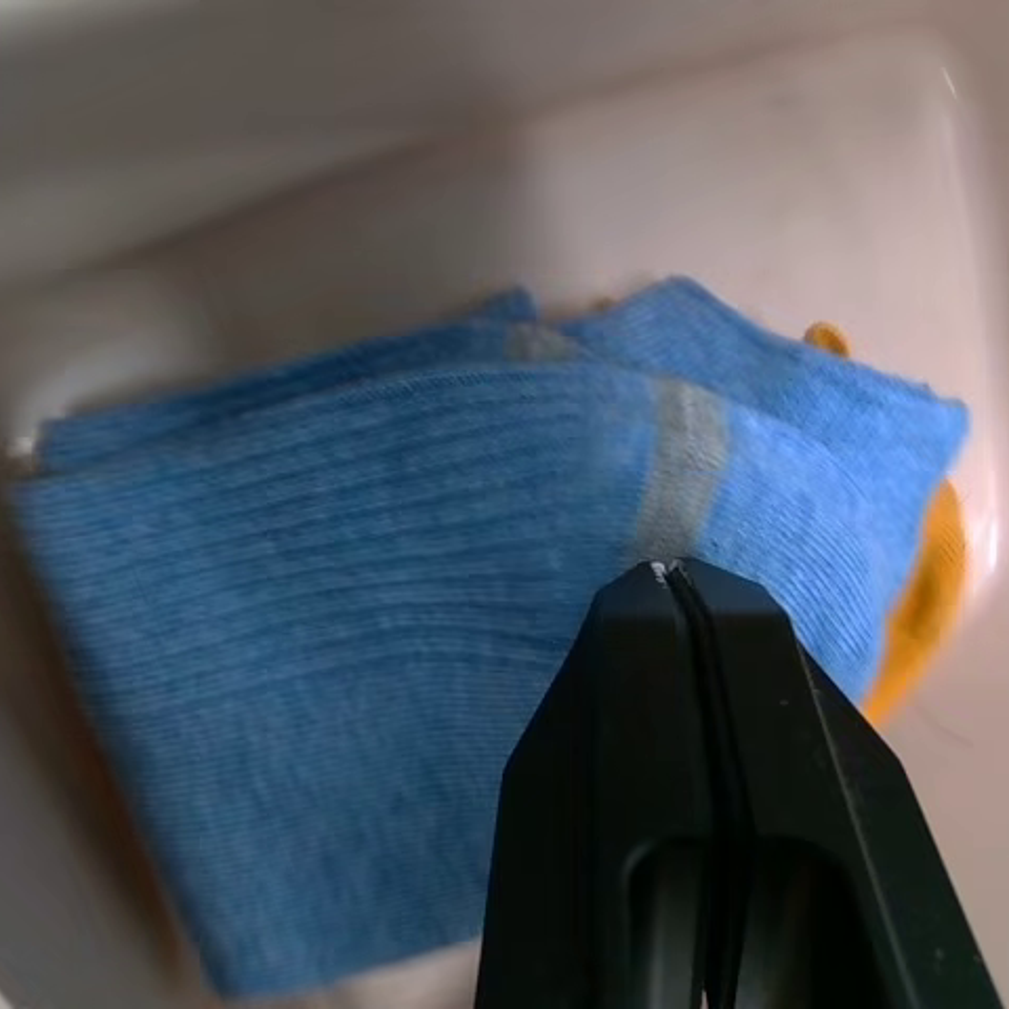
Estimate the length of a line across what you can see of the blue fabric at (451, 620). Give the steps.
Real size ≈ 14.2 cm
Opposite edges: (99, 732), (948, 463)
Apparent size = √((948 - 99)² + (732 - 463)²) = 891 px
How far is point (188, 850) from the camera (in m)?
0.102
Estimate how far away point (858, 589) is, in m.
0.122
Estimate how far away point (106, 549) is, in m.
0.095
